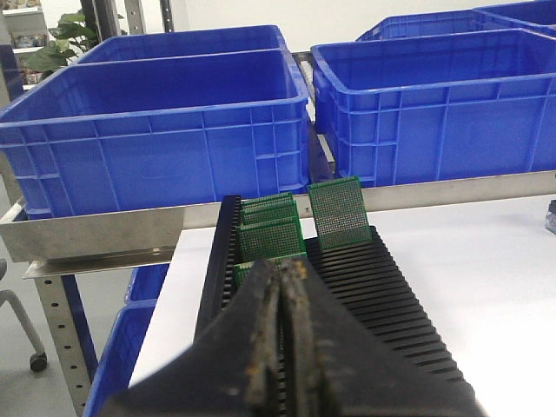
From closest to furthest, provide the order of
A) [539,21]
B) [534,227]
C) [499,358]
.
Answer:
1. [499,358]
2. [534,227]
3. [539,21]

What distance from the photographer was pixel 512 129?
23.79 inches

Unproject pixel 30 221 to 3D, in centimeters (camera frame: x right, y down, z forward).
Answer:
(-34.7, 4.6, 60.0)

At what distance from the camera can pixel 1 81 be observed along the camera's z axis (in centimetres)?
70.1

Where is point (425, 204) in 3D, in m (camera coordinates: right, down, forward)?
(0.219, 0.023, 0.638)

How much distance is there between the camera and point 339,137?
621 millimetres

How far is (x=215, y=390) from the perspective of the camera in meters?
0.058

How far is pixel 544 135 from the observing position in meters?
0.613

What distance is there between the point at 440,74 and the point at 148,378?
0.908 metres

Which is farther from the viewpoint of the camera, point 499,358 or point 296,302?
point 499,358

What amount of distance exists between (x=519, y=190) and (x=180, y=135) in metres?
0.500

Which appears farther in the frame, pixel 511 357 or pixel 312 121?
pixel 312 121

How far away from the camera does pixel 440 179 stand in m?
0.636

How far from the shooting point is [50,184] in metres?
0.588

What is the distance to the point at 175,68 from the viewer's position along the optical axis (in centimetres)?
81.6

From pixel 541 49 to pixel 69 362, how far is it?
1072 millimetres

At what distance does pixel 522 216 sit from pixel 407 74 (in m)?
0.392

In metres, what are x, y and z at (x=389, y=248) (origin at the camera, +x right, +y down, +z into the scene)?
(0.137, 0.073, 0.528)

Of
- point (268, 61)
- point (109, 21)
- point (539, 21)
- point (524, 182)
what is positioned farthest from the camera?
point (109, 21)

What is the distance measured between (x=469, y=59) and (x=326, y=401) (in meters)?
0.919

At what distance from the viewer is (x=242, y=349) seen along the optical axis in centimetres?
7.3

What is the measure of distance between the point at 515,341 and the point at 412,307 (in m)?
0.093

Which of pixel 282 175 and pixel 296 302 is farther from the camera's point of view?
pixel 282 175
